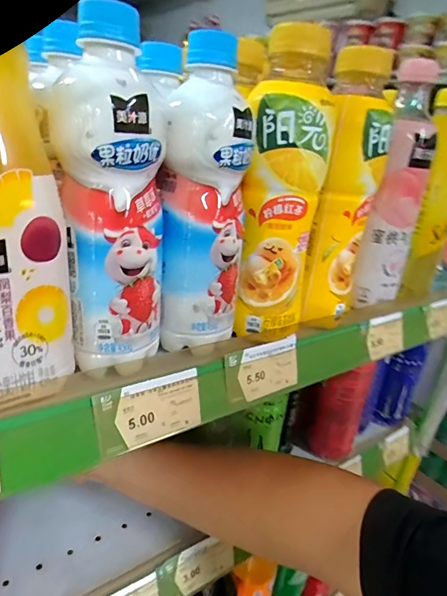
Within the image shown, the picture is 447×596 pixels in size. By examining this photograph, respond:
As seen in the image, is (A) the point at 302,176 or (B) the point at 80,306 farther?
(A) the point at 302,176

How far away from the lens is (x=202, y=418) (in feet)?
0.910

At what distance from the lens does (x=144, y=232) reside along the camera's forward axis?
0.735 feet

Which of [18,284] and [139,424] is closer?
[18,284]

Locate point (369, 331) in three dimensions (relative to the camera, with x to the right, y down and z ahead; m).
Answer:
(0.140, 0.032, 0.385)

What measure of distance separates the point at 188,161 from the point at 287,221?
84mm

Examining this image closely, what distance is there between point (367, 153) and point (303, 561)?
30.3cm

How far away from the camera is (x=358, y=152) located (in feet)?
0.965

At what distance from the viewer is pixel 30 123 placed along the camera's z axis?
7.49 inches

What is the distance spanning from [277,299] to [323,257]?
0.197 feet

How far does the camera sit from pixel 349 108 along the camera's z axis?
28.8cm

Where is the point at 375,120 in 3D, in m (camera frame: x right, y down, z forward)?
(0.108, -0.126, 0.286)

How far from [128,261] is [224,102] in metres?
0.107

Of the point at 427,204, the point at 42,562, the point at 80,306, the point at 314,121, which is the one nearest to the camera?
the point at 80,306

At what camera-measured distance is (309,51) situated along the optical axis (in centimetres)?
25.5

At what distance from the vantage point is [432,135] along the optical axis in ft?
1.131

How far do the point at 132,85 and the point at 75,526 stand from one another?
1.235 feet

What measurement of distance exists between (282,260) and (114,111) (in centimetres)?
15.0

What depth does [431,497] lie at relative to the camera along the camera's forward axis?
1.388 metres

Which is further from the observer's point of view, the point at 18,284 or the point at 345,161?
the point at 345,161

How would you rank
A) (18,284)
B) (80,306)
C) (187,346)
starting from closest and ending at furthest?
(18,284)
(80,306)
(187,346)

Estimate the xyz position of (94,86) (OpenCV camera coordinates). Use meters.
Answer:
(-0.060, -0.099, 0.189)

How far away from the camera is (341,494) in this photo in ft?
0.964
